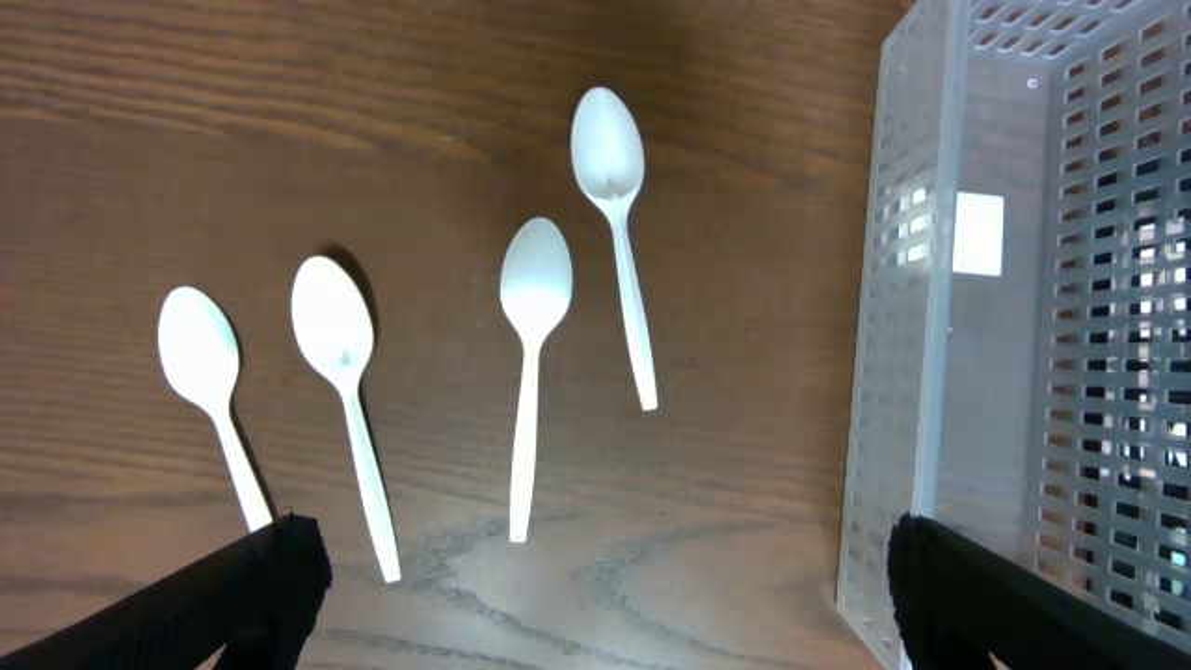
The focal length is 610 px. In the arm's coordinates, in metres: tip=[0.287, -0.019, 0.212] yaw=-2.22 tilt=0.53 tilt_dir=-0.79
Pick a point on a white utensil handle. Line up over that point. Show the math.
White utensil handle: pixel (374, 495)
Going straight down, the gripper lands at: (563, 427)
Gap right in the picture ≈ -0.097 m
Gap up in the picture ≈ -0.035 m
Picture right, in the arm's axes = (cos(yaw), sin(yaw)) = (cos(-2.22), sin(-2.22)) = (-0.605, -0.797)
Picture up, in the arm's axes = (-sin(yaw), cos(yaw)) = (0.797, -0.605)
Move = gap right × picture right + gap up × picture up = -0.097 × (-0.605, -0.797) + (-0.035) × (0.797, -0.605) = (0.031, 0.098) m
Goal = tip + move = (0.287, -0.019) + (0.031, 0.098) = (0.318, 0.079) m
Distance to move = √(0.031² + 0.098²) = 0.103 m
Lined up to begin with (within 0.02 m)? 0.103 ≥ 0.02, so no
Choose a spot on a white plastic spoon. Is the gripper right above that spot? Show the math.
White plastic spoon: pixel (535, 272)
Going straight down, the gripper lands at: (563, 427)
Gap right in the picture ≈ -0.016 m
Gap up in the picture ≈ 0.081 m
Picture right, in the arm's axes = (cos(yaw), sin(yaw)) = (cos(-2.22), sin(-2.22)) = (-0.605, -0.797)
Picture up, in the arm's axes = (-sin(yaw), cos(yaw)) = (0.797, -0.605)
Move = gap right × picture right + gap up × picture up = -0.016 × (-0.605, -0.797) + 0.081 × (0.797, -0.605) = (0.074, -0.036) m
Goal = tip + move = (0.287, -0.019) + (0.074, -0.036) = (0.361, -0.055) m
Distance to move = √(0.074² + (-0.036)²) = 0.082 m
Lined up (within 0.02 m)? 0.082 ≥ 0.02, so no
